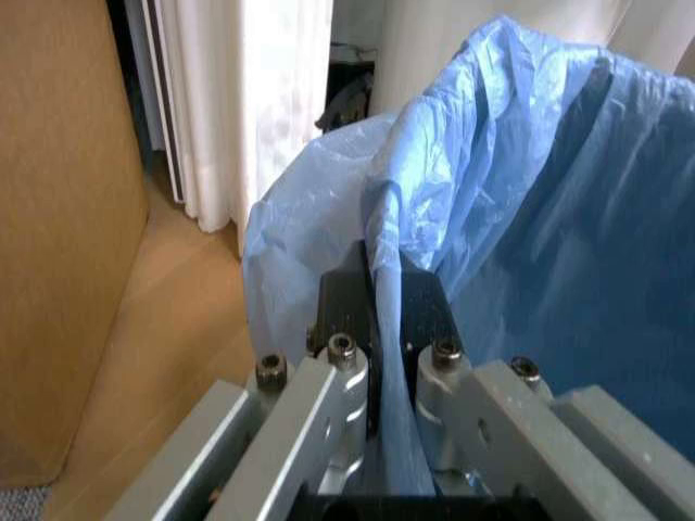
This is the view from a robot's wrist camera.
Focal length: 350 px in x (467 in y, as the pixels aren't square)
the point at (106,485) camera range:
36.7 centimeters
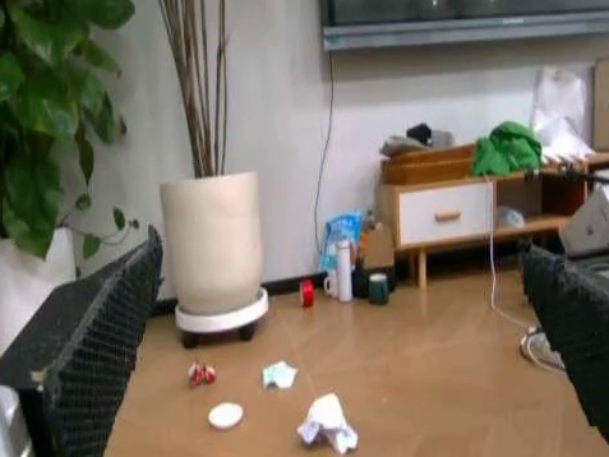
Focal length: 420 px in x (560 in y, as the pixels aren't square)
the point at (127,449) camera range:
106.6 centimeters
